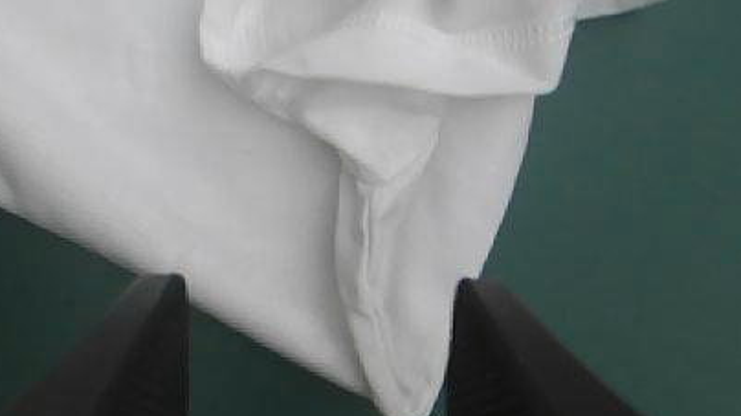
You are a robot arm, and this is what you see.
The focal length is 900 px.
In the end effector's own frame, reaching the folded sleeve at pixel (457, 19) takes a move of 4.3 cm to the right, 0.2 cm up and 15.8 cm forward.
